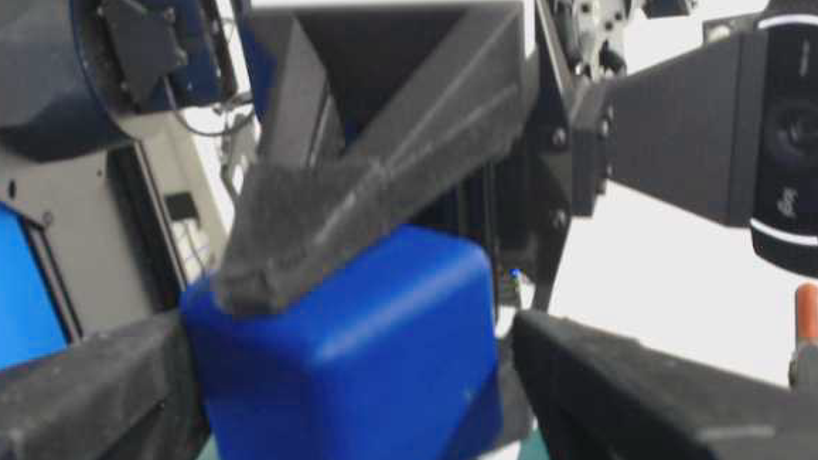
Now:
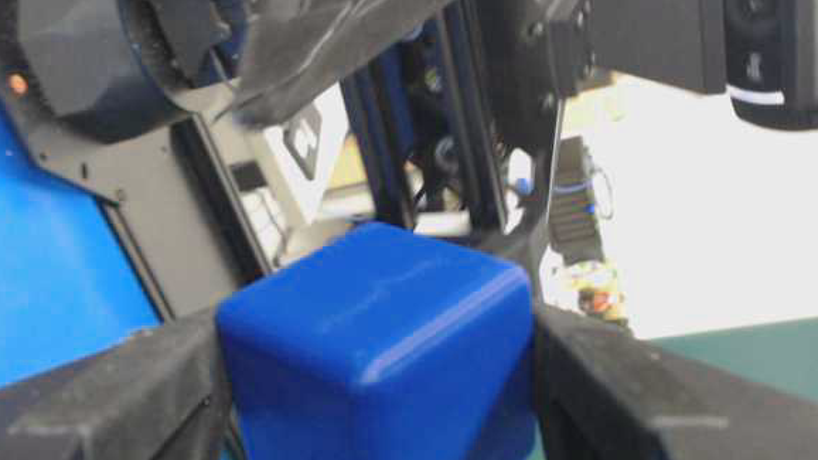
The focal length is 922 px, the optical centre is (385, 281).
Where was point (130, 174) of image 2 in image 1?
[61, 197]
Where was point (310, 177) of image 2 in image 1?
hidden
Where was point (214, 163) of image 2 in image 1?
[149, 192]
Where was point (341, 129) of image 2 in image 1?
hidden
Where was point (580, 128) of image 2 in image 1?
hidden
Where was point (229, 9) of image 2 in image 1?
[189, 37]
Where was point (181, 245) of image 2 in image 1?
[106, 275]
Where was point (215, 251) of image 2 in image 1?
[141, 284]
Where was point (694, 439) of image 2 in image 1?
on the gripper
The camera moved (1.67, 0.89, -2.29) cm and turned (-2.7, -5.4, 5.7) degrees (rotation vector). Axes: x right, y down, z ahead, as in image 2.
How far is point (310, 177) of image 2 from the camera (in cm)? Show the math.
Same point in image 1: hidden, so can't triangulate
Depth by eye ≈ 107.2 cm
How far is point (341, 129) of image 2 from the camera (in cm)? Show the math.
Same point in image 1: hidden, so can't triangulate
Depth by eye ≈ 119.6 cm
